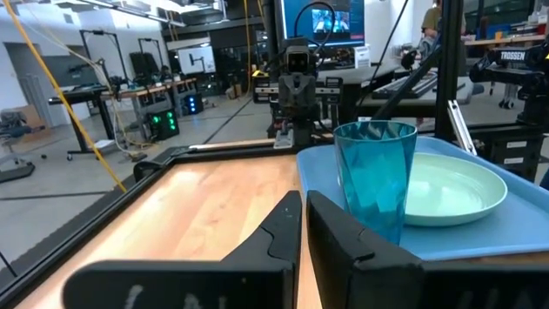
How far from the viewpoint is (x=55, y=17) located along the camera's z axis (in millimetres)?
4368

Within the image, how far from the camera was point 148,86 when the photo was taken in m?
4.254

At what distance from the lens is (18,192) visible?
2924mm

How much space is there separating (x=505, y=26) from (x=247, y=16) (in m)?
4.310

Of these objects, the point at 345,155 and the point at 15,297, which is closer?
the point at 345,155

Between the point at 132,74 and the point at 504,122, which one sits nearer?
the point at 504,122

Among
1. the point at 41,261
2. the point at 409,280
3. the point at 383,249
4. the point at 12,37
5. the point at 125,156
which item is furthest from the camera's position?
the point at 12,37

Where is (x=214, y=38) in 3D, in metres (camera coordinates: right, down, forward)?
(-1.130, -2.175, 5.316)

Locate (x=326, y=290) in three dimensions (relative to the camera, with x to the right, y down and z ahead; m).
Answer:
(0.015, 0.038, 0.078)

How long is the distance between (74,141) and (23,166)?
3.314 feet

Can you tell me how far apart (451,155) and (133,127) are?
4478 millimetres

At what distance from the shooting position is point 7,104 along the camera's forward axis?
4.130 m

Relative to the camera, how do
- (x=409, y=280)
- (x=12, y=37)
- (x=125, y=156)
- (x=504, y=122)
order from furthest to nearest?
(x=12, y=37), (x=125, y=156), (x=504, y=122), (x=409, y=280)

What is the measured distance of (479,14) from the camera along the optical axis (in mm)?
4689

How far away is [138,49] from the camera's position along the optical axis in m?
5.081

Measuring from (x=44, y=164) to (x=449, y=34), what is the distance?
463.9cm

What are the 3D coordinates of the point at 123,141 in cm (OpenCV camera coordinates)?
(-216.4, -18.7, 405.2)

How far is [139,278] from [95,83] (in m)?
4.507

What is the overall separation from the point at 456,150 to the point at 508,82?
0.325 metres

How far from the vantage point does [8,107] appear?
13.555ft

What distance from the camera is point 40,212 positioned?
2.424 m

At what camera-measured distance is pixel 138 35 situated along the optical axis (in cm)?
512.1

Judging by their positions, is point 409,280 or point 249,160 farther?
point 249,160
